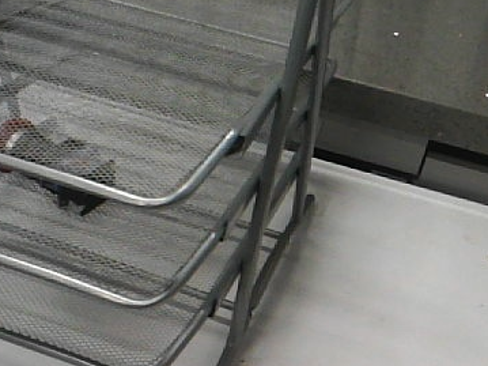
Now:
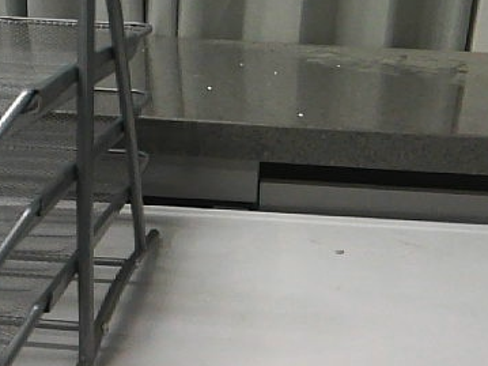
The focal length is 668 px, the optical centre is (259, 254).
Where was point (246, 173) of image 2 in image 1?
[414, 145]
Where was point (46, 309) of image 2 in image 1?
[211, 314]
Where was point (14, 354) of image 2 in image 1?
[178, 354]
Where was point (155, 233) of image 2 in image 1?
[311, 198]
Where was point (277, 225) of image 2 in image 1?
[434, 209]
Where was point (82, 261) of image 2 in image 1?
[247, 263]
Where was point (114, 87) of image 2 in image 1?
[307, 72]
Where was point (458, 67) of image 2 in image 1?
out of view
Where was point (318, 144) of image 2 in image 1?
out of view
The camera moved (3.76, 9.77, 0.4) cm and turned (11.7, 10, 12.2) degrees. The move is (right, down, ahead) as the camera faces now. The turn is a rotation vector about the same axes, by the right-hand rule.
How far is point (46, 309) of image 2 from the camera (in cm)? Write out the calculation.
Match in image 1: (211, 314)
Lens distortion: small
With the camera's turn undone = (211, 314) rotated by (-11.7, -10, -12.2) degrees = (117, 482)
Shift in y = 482 - 309 = 173 px
Pixels from centre = 482 - 254 = 228 px
Depth = (focal length * move down - pixels from centre * move ahead) / shift = (668 * 9.77 - 228 * 0.4) / 173 = (6526.36 - 91.2) / 173 = 6435.16 / 173 = 37.2 cm
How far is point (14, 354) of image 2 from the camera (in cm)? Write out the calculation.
Match in image 1: (178, 354)
Lens distortion: small
With the camera's turn undone = (178, 354) rotated by (-11.7, -10, -12.2) degrees = (89, 536)
Shift in y = 536 - 354 = 182 px
Pixels from centre = 536 - 254 = 282 px
Depth = (focal length * move down - pixels from centre * move ahead) / shift = (668 * 9.77 - 282 * 0.4) / 182 = (6526.36 - 112.8) / 182 = 6413.56 / 182 = 35.2 cm
